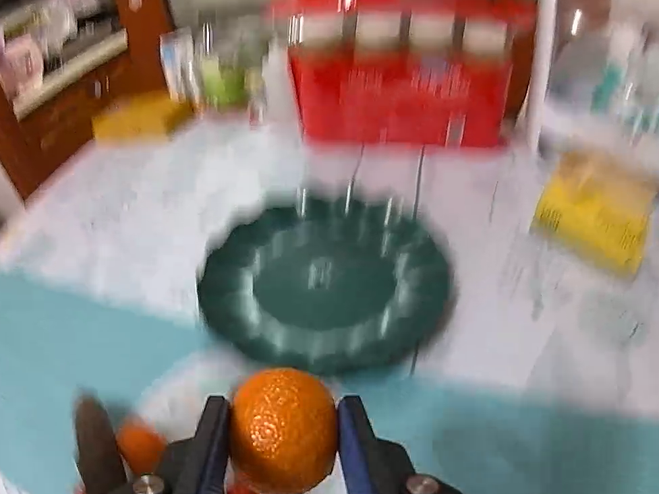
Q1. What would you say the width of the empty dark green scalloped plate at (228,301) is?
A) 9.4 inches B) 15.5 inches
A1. A)

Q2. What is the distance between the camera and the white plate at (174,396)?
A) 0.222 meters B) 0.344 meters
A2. B)

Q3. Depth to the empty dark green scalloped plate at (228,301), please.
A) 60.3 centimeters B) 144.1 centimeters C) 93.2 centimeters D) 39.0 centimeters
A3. D)

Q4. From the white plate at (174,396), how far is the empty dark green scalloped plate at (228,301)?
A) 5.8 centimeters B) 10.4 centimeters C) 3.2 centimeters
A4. B)

